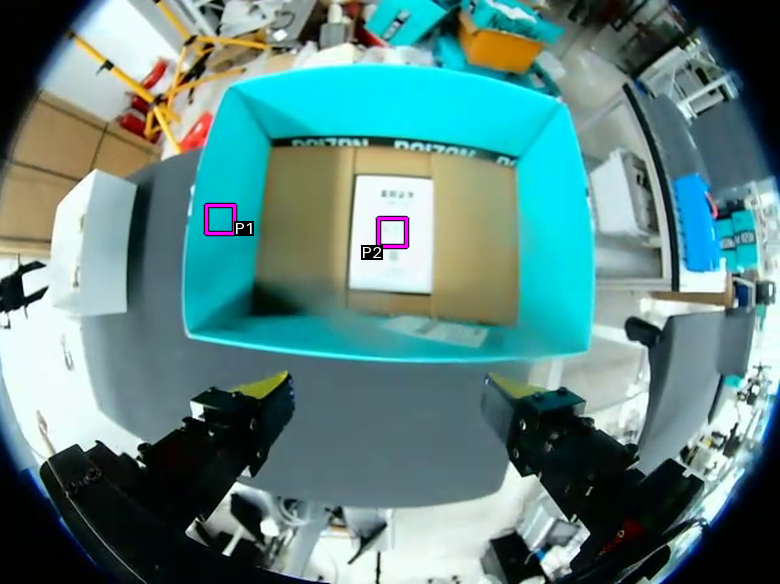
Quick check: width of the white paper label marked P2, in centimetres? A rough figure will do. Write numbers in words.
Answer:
Eleven centimetres.
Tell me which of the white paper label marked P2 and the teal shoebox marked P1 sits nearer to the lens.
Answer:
The teal shoebox.
